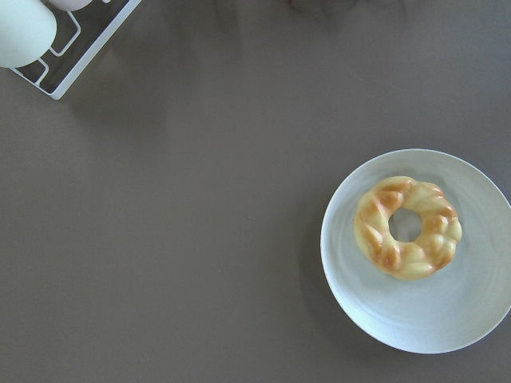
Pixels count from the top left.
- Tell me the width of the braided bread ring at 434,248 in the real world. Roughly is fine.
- about 10 cm
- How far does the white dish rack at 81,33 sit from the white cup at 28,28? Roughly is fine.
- about 9 cm
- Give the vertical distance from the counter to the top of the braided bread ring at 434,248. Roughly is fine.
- about 3 cm
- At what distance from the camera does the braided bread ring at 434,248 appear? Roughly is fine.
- about 36 cm
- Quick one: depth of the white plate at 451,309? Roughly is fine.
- about 37 cm
